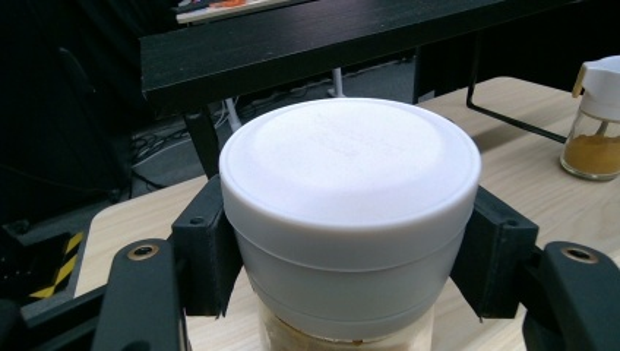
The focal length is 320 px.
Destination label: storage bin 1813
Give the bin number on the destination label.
The destination label gives bin number 1813.
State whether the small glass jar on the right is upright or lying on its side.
Upright
What's the depth to the spot at (288, 182)? Report lengths in cm. Roughly is fine.
around 7 cm
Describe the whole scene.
A black two-fingered gripper is closed around the white top of a container over a light wood table. A black shelf-like stand is behind it, and a small glass jar with orange-brown contents sits to the right. The background is dark, with cables on the floor and some yellow and black striped tape at the left.
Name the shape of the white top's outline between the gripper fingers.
Round
